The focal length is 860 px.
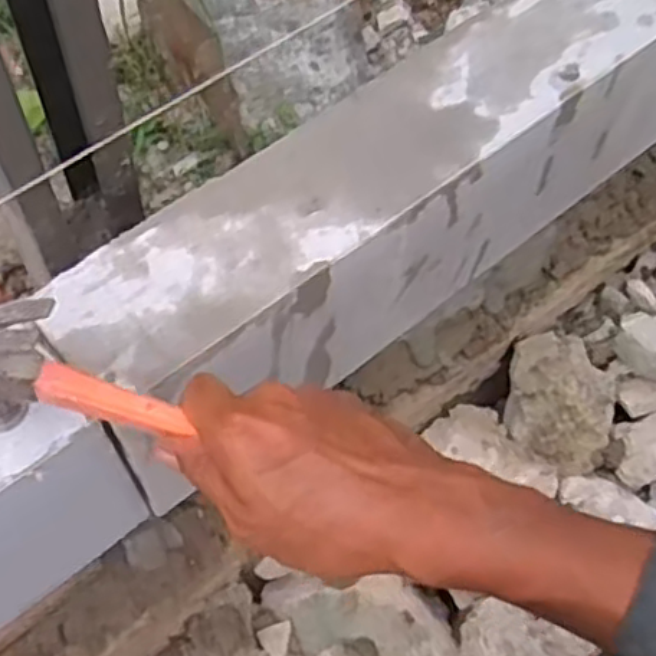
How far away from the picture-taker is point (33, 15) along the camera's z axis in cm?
59.1

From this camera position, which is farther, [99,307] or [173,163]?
[173,163]

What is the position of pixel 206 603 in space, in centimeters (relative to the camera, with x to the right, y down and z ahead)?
(-10.4, 23.5, 74.1)

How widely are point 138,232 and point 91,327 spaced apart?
7.0 centimetres

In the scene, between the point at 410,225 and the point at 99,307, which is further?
the point at 410,225

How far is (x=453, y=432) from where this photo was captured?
743mm

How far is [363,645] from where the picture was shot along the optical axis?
2.433 feet

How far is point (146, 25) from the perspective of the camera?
1095 millimetres

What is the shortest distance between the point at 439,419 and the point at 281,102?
432 mm

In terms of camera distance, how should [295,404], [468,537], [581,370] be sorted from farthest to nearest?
[581,370], [295,404], [468,537]

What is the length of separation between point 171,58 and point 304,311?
62.6 cm

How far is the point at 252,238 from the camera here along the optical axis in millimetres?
528

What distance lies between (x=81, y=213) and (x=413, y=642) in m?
0.49

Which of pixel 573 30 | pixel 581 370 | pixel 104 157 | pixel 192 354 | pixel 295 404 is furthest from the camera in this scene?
pixel 581 370

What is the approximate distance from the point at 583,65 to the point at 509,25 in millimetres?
59

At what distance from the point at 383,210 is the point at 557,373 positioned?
316 mm

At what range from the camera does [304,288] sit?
524mm

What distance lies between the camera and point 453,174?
1.820ft

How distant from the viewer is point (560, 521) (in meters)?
0.36

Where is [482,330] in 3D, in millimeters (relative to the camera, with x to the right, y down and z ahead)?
(136, 2, 767)

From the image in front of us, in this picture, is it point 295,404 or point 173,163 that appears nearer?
point 295,404

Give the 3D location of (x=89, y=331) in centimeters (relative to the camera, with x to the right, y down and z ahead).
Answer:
(-13.7, 0.2, 49.6)

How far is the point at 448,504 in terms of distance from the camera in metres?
0.36
